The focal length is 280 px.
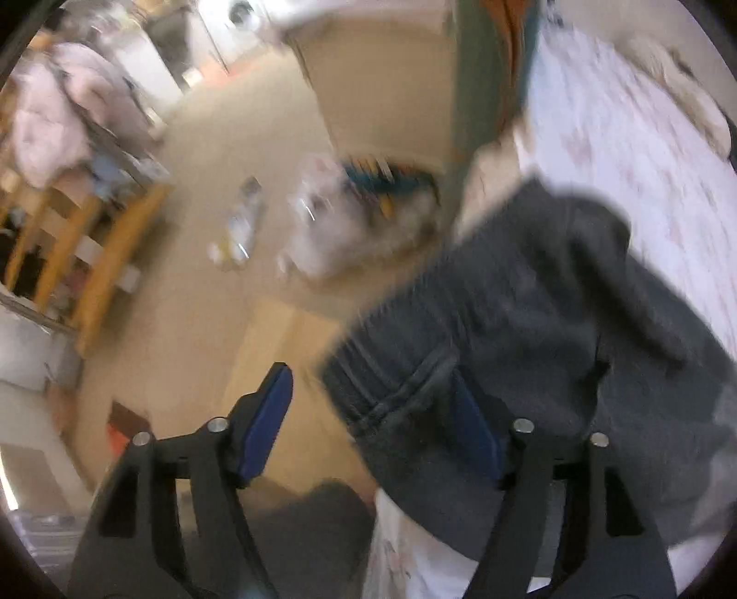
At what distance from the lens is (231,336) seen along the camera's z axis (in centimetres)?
72.7

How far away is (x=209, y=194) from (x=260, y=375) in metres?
0.79

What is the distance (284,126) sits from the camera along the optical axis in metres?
1.00

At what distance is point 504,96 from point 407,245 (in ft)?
1.69

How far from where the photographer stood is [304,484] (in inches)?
18.86

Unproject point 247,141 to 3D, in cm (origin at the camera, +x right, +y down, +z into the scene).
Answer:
(-53.2, -67.4, 101.1)

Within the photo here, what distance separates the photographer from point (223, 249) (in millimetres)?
808

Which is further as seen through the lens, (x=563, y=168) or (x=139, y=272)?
(x=139, y=272)

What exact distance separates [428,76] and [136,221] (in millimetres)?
1045

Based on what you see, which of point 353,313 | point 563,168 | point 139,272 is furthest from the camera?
point 139,272

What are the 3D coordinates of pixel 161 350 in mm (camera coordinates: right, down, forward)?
(-681, 174, 730)

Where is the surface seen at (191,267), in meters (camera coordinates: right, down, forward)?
(-0.605, -0.099, 0.822)

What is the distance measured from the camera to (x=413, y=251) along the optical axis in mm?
750

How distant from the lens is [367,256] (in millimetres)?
712

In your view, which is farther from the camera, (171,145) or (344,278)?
(171,145)

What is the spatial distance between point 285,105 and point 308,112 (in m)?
0.18

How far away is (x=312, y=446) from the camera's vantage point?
507 millimetres

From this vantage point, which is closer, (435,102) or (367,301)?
(435,102)

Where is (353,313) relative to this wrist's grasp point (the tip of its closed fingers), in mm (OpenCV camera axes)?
(-40, 5, 587)

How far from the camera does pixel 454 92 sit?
0.25 m

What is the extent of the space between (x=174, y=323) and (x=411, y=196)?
32.15 inches

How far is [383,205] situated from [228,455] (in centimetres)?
67.0

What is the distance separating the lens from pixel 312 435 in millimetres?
515

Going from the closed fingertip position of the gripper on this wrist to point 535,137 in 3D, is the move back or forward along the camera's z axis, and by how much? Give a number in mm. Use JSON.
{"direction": "forward", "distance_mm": 75}

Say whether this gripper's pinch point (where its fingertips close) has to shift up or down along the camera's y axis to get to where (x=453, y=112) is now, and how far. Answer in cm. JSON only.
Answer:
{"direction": "up", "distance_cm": 26.0}

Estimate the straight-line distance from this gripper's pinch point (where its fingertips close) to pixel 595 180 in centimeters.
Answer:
30.3

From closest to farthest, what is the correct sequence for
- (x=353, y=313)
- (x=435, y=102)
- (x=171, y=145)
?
(x=435, y=102)
(x=353, y=313)
(x=171, y=145)
